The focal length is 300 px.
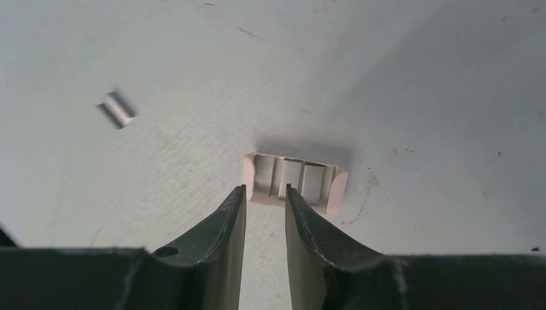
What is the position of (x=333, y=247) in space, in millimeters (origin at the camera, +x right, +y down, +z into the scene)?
(15, 23, 75)

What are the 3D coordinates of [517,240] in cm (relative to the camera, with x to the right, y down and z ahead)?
(15.9, 5.6, 19.4)

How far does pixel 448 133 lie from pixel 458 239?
7.3 cm

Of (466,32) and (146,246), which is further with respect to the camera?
(146,246)

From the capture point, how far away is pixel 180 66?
0.630ft

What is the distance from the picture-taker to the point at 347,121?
0.188 metres

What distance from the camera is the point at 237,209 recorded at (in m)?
0.108

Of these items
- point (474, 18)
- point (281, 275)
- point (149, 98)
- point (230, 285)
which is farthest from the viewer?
point (281, 275)

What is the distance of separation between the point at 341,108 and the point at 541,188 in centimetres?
13.2

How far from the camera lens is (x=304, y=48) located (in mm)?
180

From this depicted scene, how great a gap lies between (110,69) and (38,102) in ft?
0.211

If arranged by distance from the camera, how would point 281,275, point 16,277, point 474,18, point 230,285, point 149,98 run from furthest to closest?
point 281,275
point 149,98
point 474,18
point 230,285
point 16,277

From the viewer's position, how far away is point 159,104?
0.200 metres

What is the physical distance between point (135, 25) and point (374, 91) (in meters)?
0.156

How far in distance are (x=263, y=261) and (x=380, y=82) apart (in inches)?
5.82

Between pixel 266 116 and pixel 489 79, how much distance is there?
13.2 centimetres

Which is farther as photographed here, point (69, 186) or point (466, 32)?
point (69, 186)

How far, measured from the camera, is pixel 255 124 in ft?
0.643

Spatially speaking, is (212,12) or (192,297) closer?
(192,297)

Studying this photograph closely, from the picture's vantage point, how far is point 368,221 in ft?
0.667

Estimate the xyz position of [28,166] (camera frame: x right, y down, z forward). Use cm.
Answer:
(-19.0, 0.9, 22.6)

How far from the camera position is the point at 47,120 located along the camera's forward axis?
214mm

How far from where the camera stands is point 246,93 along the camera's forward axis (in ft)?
0.628
